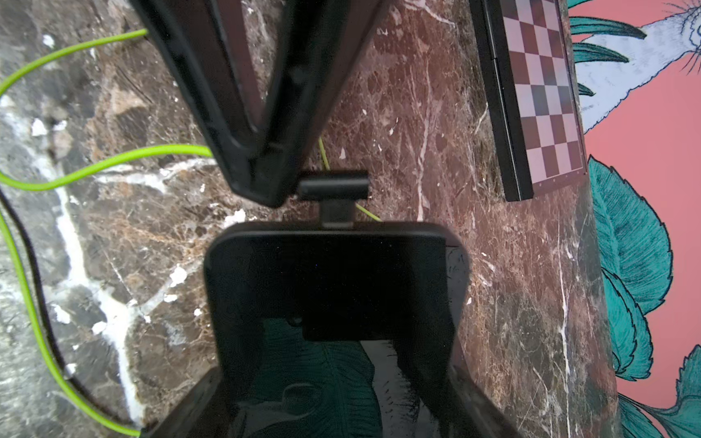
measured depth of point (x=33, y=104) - 12 cm.
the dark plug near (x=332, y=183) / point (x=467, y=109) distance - 28 cm.
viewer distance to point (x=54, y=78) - 12 cm.
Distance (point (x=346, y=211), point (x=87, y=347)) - 15 cm.
